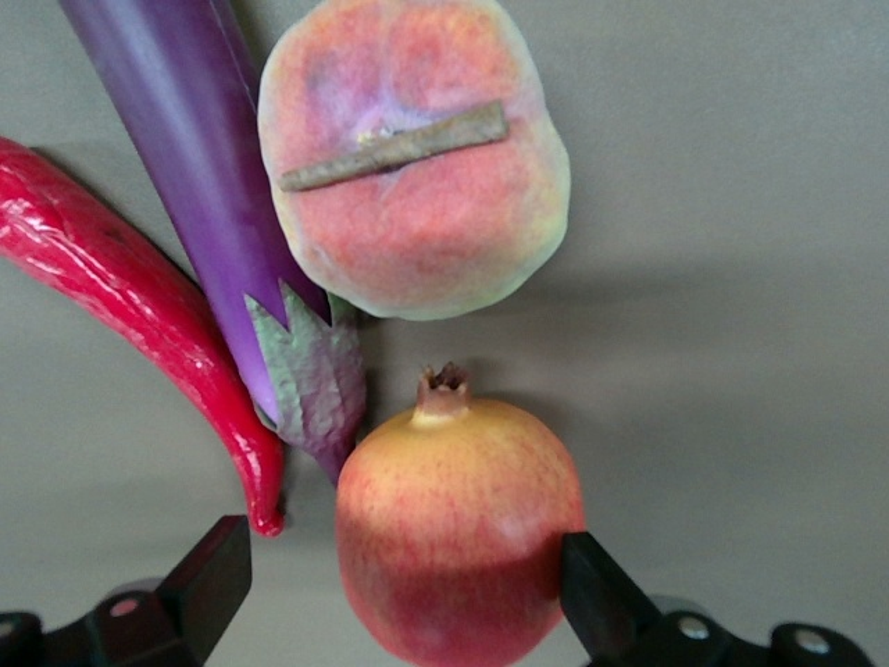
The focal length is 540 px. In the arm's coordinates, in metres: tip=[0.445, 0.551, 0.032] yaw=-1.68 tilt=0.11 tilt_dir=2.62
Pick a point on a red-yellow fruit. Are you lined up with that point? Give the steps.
Red-yellow fruit: pixel (460, 524)
Going straight down, the gripper lands at: (412, 531)
Error right in the image: about 0.015 m
Error up in the image: about 0.019 m
Image right, in the arm's axes = (cos(yaw), sin(yaw)) = (cos(-1.68), sin(-1.68)) = (-0.109, -0.994)
Image up, in the arm's axes = (-sin(yaw), cos(yaw)) = (0.994, -0.109)
Move = error right * image right + error up * image up = 0.015 * (-0.109, -0.994) + 0.019 * (0.994, -0.109) = (0.017, -0.017) m
New position = tip + move = (0.445, 0.551) + (0.017, -0.017) = (0.462, 0.534) m
Distance to move = sqrt(0.017^2 + (-0.017)^2) = 0.024 m
Lined up (within 0.02 m)? 0.024 >= 0.02, so no
